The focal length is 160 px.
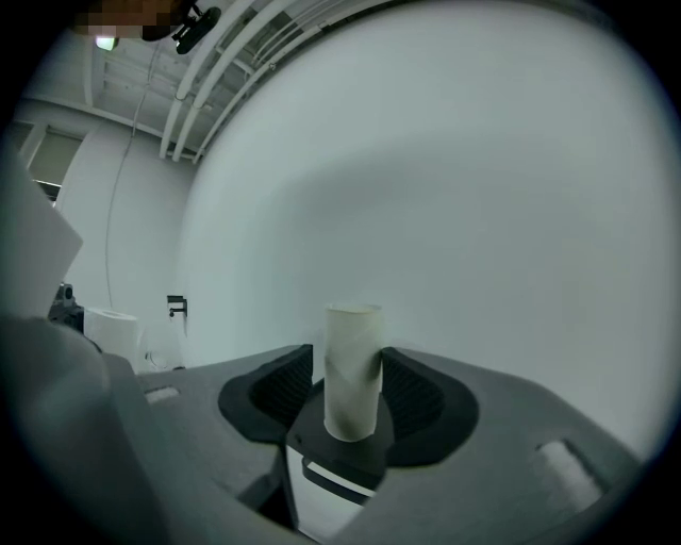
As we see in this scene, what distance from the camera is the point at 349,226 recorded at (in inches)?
7.27

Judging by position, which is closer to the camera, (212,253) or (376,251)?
(376,251)

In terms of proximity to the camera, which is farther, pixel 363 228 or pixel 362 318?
pixel 363 228

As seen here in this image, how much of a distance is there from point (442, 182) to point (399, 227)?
64 millimetres

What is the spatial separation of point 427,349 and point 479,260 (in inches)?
3.63

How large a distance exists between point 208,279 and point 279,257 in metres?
0.363

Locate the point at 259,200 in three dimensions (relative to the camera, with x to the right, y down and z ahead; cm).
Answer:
(-17.5, -14.0, 30.1)

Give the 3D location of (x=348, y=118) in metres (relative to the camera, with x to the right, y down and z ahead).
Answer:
(0.009, -0.244, 0.209)

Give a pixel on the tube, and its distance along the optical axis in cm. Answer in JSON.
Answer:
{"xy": [352, 366], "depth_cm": 9.5}

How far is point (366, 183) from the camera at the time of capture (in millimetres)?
179

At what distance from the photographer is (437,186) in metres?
0.138

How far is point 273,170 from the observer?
0.289m

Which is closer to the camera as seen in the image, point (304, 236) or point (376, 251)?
point (376, 251)

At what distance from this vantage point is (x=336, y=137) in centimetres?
21.5

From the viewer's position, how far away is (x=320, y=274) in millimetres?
198

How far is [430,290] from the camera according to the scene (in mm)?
134

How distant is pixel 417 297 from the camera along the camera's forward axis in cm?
13.9

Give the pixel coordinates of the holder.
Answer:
(338, 455)

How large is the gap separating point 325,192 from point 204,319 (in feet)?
1.799
